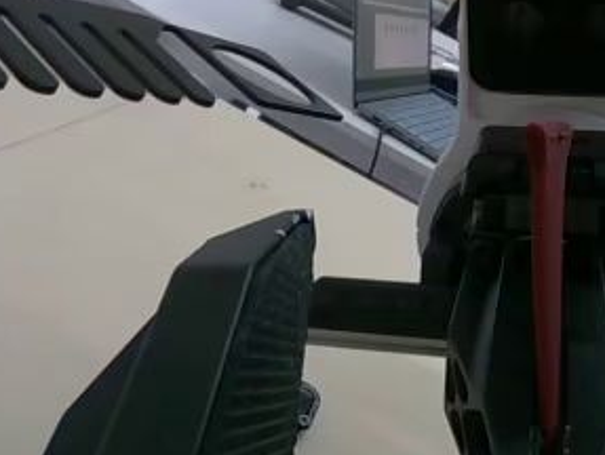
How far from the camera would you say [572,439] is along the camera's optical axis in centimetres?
10.6

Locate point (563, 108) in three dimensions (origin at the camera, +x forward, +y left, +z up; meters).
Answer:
(0.168, -0.054, 0.025)

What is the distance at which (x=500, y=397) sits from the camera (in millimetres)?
111

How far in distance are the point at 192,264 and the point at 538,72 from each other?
10.7 centimetres

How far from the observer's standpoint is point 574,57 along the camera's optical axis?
161mm

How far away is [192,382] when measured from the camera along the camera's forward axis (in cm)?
6.8

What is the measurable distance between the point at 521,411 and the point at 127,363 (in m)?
0.05

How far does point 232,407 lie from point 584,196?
11.6cm

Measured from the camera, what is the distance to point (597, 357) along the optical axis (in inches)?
4.62

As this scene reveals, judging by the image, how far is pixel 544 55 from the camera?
16.3cm

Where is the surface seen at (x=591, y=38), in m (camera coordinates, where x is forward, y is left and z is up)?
(0.157, -0.057, 0.038)

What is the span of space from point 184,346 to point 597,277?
0.295 ft

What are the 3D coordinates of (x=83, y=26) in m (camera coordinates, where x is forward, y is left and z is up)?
(0.141, 0.036, 0.034)

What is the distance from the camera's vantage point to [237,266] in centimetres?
8.0

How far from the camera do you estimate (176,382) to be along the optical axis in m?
0.07

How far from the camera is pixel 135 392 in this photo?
6.8 centimetres
